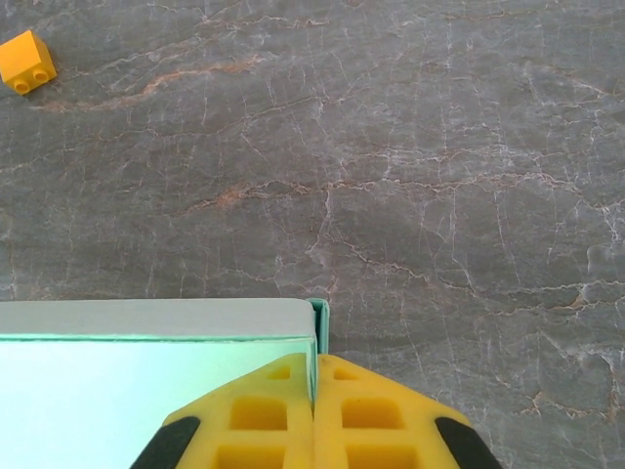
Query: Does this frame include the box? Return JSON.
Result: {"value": true}
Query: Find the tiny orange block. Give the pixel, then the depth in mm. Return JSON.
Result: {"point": [26, 62], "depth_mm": 280}
